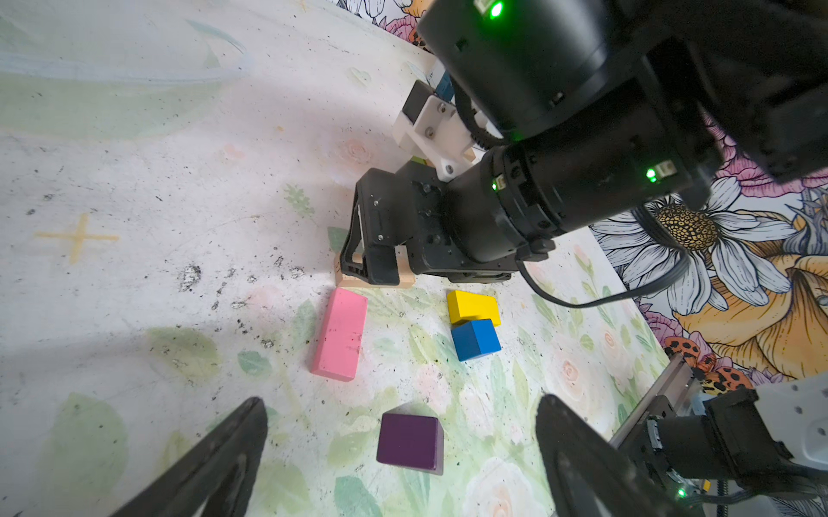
the pink block at x=343, y=325 offset left or right of the jaws - 1.7 inches left
side offset from the jaws to the purple block at x=409, y=447 - 0.2 inches right
the purple block at x=409, y=447 approach depth from fingertips - 2.4 inches
forward distance from the fingertips along the gripper's axis to the pink block at x=343, y=325 - 4.3 inches
